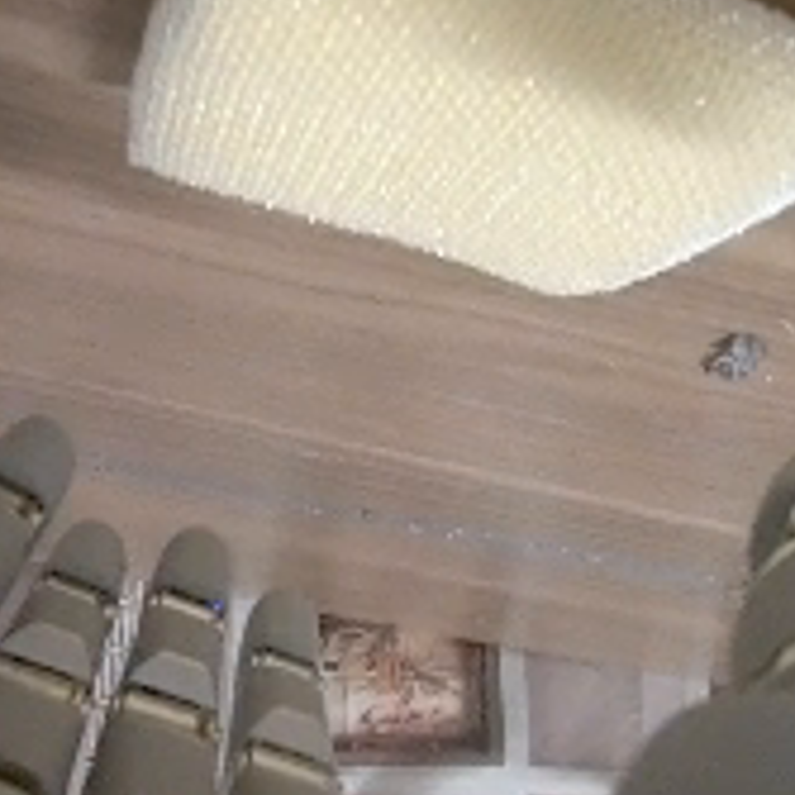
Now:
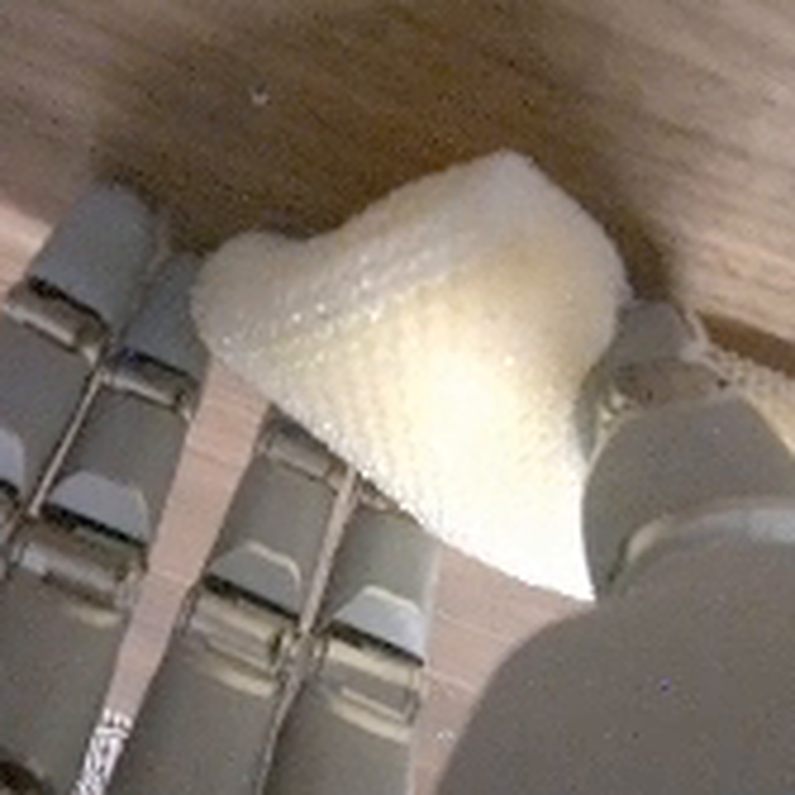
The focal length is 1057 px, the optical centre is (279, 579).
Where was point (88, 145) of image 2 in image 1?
out of view
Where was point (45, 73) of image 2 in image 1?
out of view
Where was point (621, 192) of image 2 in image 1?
out of view
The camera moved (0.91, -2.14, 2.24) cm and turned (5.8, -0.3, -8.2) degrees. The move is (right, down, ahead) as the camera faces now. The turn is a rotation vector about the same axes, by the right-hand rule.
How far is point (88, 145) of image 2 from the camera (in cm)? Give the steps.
Same point in image 1: out of view, so can't triangulate
Depth ≈ 15.2 cm
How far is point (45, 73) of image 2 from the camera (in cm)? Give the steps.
Same point in image 1: out of view, so can't triangulate
Depth ≈ 14.1 cm
